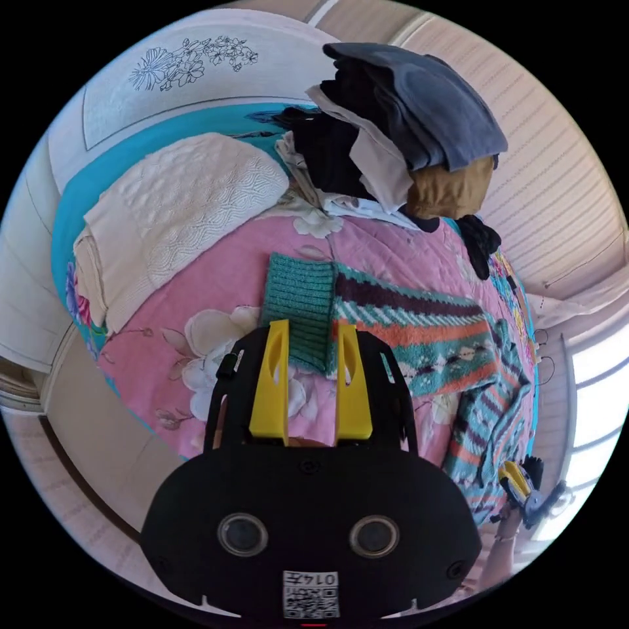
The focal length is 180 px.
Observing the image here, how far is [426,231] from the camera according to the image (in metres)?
0.375

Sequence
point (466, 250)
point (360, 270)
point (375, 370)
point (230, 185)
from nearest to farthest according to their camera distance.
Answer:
point (375, 370), point (230, 185), point (360, 270), point (466, 250)

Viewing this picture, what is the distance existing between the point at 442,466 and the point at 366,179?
471mm

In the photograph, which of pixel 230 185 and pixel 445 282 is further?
pixel 445 282

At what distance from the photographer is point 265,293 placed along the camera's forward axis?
0.649 feet

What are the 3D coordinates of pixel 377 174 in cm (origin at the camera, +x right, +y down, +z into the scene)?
(8.2, -19.5, 19.2)

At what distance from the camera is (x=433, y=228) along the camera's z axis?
0.363m

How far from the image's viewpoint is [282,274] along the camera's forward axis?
21.0 centimetres

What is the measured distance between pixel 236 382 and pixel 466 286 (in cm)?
56.7

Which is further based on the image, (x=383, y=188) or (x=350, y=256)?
(x=350, y=256)

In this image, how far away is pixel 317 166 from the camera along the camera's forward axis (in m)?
0.233

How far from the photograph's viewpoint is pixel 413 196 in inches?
6.90

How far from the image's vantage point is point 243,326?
0.182 metres

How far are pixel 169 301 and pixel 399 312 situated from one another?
11.41 inches

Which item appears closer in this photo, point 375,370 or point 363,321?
point 375,370

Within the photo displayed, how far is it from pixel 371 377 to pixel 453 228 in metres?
0.773

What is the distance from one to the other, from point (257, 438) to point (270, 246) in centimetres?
22.3

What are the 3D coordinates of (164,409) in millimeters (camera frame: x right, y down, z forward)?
(-144, 84, 127)

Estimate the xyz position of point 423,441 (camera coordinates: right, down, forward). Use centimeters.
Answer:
(15.9, 17.9, 21.1)

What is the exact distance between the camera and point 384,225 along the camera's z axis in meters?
0.344

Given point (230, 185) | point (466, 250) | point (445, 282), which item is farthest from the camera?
point (466, 250)

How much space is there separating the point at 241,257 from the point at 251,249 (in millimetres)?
17

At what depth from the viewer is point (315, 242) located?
26.0 cm
